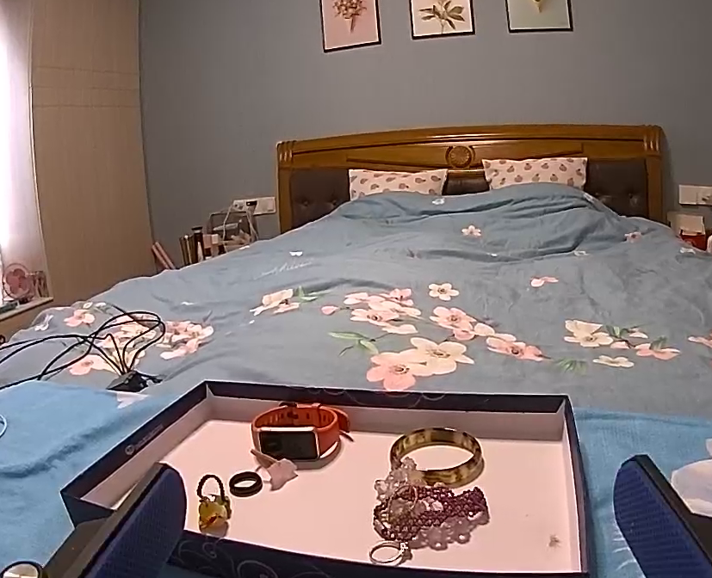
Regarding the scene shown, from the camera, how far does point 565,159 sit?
201.8cm

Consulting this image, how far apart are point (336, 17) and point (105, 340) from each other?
6.655 ft

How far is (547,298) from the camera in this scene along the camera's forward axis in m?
1.049

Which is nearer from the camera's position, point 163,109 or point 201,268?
point 201,268

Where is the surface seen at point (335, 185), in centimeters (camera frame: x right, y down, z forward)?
(-10.0, -48.5, 245.0)

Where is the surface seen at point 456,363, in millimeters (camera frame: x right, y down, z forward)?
(126, 93, 653)

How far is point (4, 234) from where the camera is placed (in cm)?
237.0

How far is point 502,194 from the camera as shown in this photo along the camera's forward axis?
196.9 centimetres

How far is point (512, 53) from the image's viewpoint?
7.070 feet

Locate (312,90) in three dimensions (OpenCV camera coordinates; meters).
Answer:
(-0.229, -0.989, 2.508)

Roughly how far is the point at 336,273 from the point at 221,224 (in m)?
1.827

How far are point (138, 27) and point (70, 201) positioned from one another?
3.883 ft

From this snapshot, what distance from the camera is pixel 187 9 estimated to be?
2629mm

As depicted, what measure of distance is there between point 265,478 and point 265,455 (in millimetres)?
18

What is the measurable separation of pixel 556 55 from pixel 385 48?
0.798 metres

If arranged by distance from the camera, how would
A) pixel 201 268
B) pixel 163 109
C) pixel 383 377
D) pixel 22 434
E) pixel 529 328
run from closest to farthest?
pixel 22 434, pixel 383 377, pixel 529 328, pixel 201 268, pixel 163 109

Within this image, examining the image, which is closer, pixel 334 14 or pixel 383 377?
pixel 383 377

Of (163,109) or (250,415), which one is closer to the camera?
(250,415)

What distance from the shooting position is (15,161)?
7.298 ft

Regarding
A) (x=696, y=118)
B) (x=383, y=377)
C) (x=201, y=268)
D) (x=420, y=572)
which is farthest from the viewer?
(x=696, y=118)

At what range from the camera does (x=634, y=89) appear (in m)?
2.004

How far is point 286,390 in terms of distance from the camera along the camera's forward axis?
421mm

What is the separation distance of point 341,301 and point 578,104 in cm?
179.3
